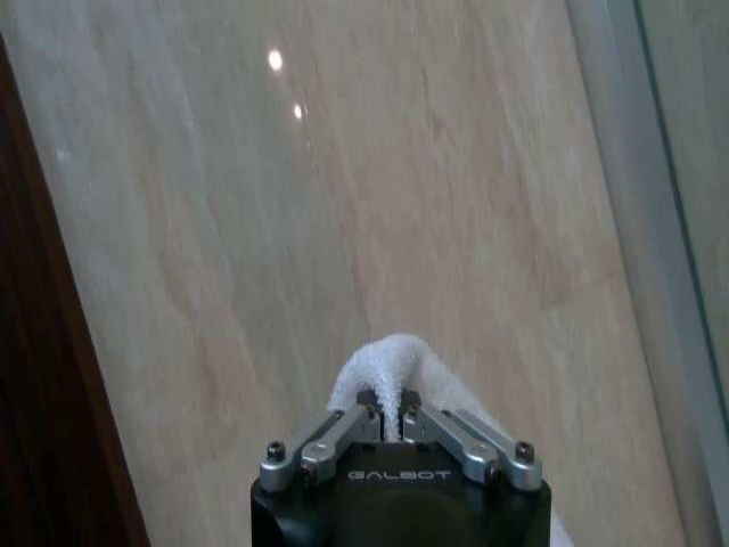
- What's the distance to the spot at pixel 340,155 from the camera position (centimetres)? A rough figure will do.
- 35 centimetres from the camera.
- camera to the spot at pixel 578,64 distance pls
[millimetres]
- Around 344 millimetres.
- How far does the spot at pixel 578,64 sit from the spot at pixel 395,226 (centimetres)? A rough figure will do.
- Looks like 20 centimetres.
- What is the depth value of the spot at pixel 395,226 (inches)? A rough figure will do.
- The camera is 14 inches from the spot at pixel 395,226.
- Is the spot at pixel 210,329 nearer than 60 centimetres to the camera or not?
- yes
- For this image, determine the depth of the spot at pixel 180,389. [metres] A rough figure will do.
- About 0.35 metres from the camera.
